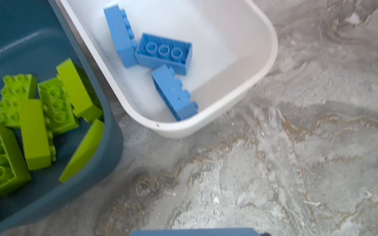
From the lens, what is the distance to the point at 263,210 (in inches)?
7.29

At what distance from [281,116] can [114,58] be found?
0.222 metres

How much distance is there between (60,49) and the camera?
26.1cm

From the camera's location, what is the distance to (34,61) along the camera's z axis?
25.7 centimetres

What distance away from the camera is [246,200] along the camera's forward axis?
19.0 cm

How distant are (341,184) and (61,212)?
0.305 metres

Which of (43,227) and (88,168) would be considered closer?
(88,168)

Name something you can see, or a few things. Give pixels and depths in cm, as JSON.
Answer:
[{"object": "white tub", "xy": [273, 45], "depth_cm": 17.7}]

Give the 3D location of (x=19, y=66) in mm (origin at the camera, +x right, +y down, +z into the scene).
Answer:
(-218, -61, 255)

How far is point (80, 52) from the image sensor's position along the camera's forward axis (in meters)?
0.184

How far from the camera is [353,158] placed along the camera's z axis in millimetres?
202

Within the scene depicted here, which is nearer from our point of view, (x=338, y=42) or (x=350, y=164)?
(x=350, y=164)

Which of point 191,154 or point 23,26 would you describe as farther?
point 23,26

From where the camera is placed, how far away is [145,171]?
0.672 feet

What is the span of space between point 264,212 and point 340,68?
20.6cm

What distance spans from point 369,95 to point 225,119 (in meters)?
0.188

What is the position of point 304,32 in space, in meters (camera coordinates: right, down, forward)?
(0.163, -0.111, 0.267)

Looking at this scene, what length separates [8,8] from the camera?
0.236 m
